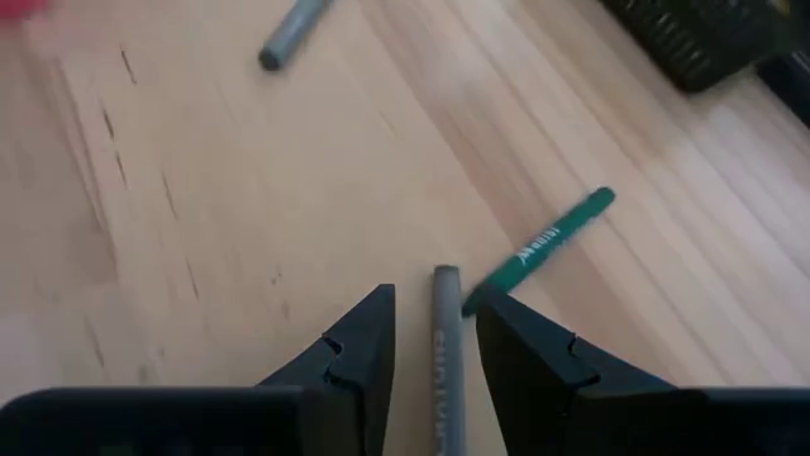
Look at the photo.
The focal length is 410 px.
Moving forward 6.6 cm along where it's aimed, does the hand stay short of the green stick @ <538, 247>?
no
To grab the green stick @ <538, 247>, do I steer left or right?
From what I can see, right.
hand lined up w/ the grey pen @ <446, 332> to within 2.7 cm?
yes
